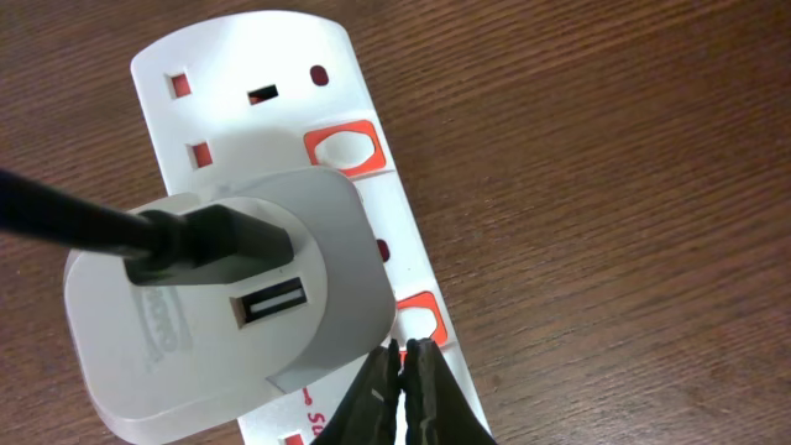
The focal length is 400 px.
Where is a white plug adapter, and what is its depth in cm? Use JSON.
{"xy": [195, 351], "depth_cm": 7.7}
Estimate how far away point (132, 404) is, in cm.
7.7
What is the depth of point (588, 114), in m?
0.14
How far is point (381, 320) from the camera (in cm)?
8.5
